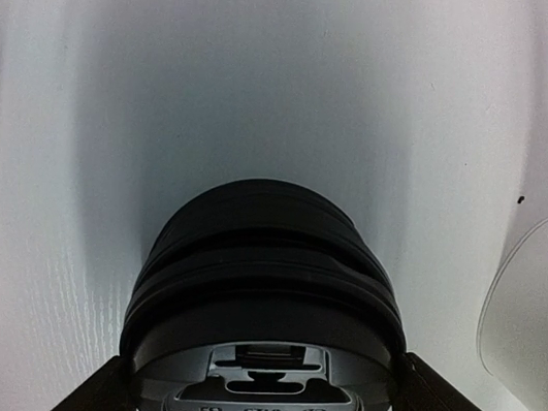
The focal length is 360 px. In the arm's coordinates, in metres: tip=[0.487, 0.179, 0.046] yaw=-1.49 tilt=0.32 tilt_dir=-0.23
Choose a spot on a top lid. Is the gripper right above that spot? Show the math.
Top lid: at (263, 361)
Going straight down, the gripper lands at: (263, 377)
Gap right in the image ≈ -0.002 m
Gap up in the image ≈ 0.017 m
Image right, in the arm's axes = (cos(yaw), sin(yaw)) = (cos(-1.49), sin(-1.49)) = (0.081, -0.997)
Image up, in the arm's axes = (-sin(yaw), cos(yaw)) = (0.997, 0.081)
Move = gap right × image right + gap up × image up = -0.002 × (0.081, -0.997) + 0.017 × (0.997, 0.081) = (0.017, 0.003) m
Goal = tip + move = (0.487, 0.179) + (0.017, 0.003) = (0.504, 0.182) m
Distance to move = √(0.017² + 0.003²) = 0.017 m
Lined up (within 0.02 m)? 0.017 < 0.02, so yes
